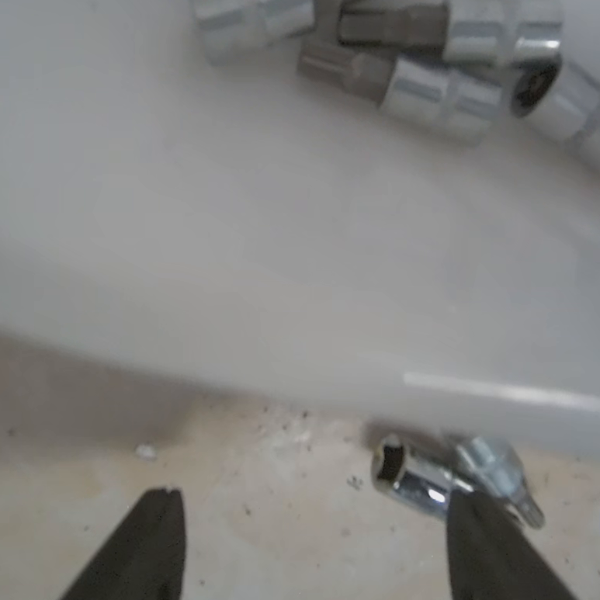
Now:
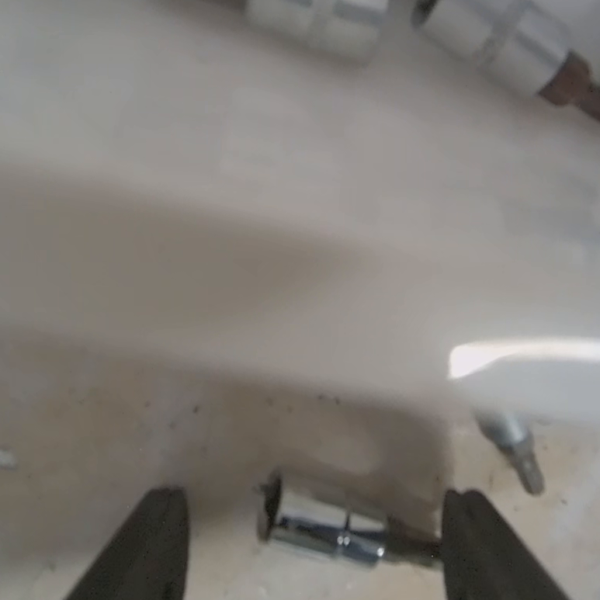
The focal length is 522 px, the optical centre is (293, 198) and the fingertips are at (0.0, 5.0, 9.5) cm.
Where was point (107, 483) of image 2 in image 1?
[228, 472]
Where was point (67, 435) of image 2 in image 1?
[199, 433]
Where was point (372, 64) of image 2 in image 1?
[479, 145]
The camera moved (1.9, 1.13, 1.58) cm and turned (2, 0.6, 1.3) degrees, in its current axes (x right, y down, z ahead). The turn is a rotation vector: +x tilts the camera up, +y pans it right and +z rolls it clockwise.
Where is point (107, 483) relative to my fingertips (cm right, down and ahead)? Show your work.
Match in image 1: (228, 472)
Lens distortion: small
Without the rotation = (228, 472) rotated by (-2, -0.6, -1.3) degrees = (228, 498)
Shift in x = 228 − 107 = 121 px
Pixels from centre = 228 − 293 = -65 px
Depth = (focal length × move right − pixels from centre × move ahead) ÷ shift = (522 × 1.9 − (-65) × 1.58) ÷ 121 = (991.8 − (-102.7)) ÷ 121 = 1094.5 ÷ 121 = 9.0 cm
Right of the camera ≈ -3.3 cm
Down from the camera ≈ 4.6 cm
Offset = (right, down, depth) − fingertips = (-3.3, 4.6, 9.0) − (0.0, 5.0, 9.5) = (-3.3, -0.4, -0.5) cm
Is that point where the fingertips would close? maybe
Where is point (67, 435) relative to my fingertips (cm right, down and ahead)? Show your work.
Match in image 1: (199, 433)
Lens distortion: small
Without the rotation = (199, 433) rotated by (-2, -0.6, -1.3) degrees = (197, 458)
Shift in x = 197 − 67 = 130 px
Pixels from centre = 197 − 293 = -96 px
Depth = (focal length × move right − pixels from centre × move ahead) ÷ shift = (522 × 1.9 − (-96) × 1.58) ÷ 130 = (991.8 − (-151.68)) ÷ 130 = 1143.48 ÷ 130 = 8.8 cm
Right of the camera ≈ -3.8 cm
Down from the camera ≈ 3.7 cm
Offset = (right, down, depth) − fingertips = (-3.8, 3.7, 8.8) − (0.0, 5.0, 9.5) = (-3.8, -1.3, -0.7) cm
Is that point where the fingertips would close? maybe
